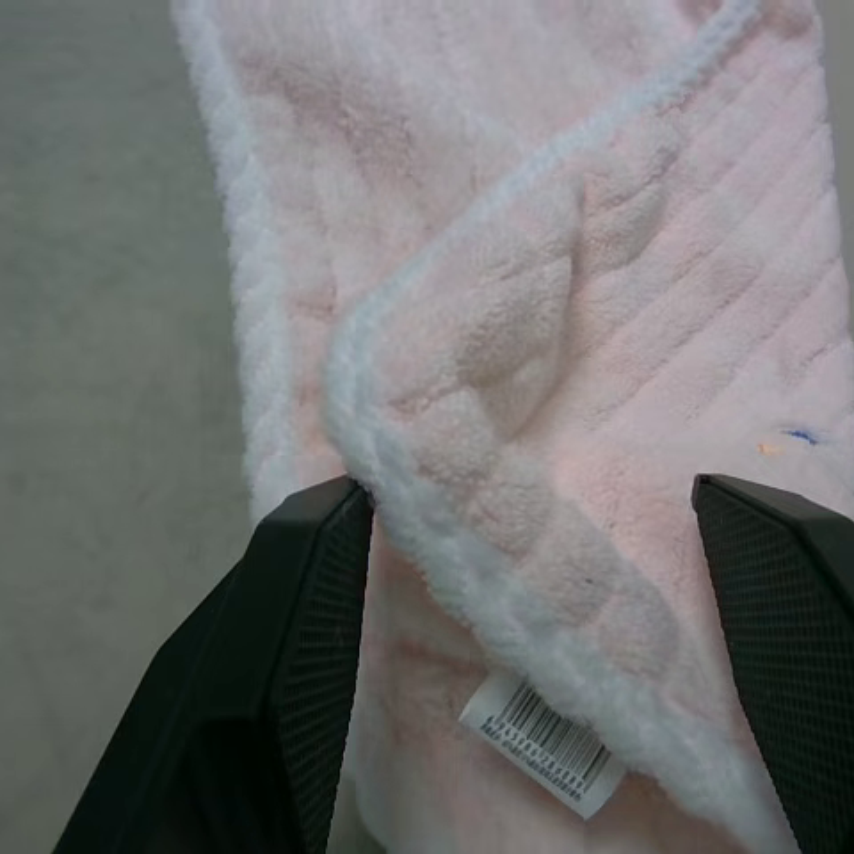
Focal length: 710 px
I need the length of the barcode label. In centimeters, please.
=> approx. 2.2 centimeters
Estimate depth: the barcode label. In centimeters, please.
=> approx. 9.0 centimeters
